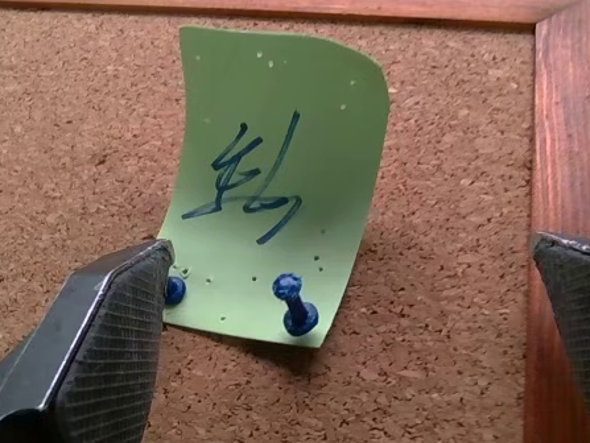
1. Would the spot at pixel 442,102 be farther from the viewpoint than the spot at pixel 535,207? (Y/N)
Y
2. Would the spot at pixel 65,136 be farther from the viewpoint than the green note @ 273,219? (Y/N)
Y
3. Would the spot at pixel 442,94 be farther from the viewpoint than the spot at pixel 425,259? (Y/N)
Y
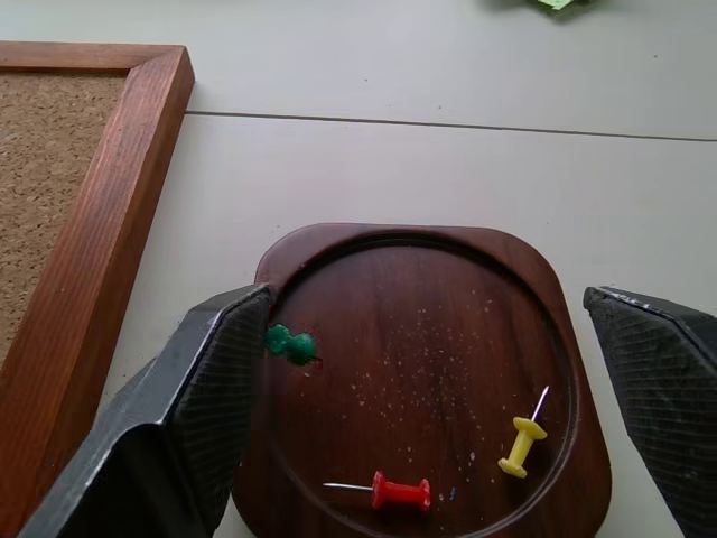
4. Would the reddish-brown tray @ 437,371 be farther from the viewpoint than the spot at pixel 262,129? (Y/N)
N
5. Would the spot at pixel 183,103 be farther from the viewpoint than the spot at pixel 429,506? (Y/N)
Y
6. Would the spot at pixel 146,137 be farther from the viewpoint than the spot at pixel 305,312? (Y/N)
Y
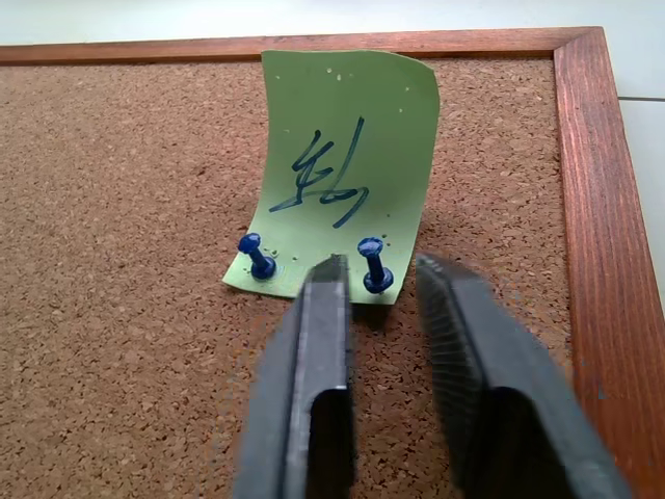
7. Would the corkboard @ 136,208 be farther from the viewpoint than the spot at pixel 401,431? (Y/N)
Y
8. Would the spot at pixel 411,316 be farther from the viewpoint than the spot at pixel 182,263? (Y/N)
N
